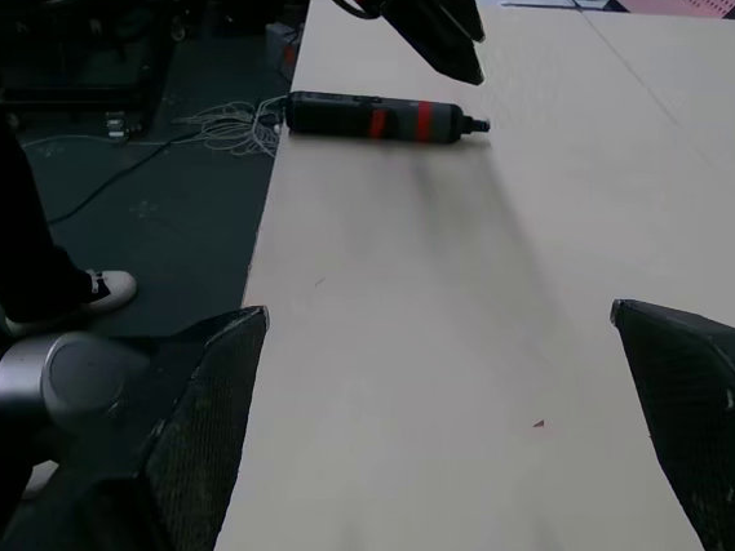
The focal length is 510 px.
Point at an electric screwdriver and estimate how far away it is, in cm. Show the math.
Position in the image: (313, 112)
Opposite edges: (285, 110), (489, 127)
Apparent size = sqrt((489 - 285)**2 + (127 - 110)**2) = 205 px
Physical size ~ 17.3 cm
Distance = focal length * physical size / apparent size = 510 * 17.3 / 205 = 43.0 cm
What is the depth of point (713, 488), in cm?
7.1
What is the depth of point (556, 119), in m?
0.48
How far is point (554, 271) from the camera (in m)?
0.34
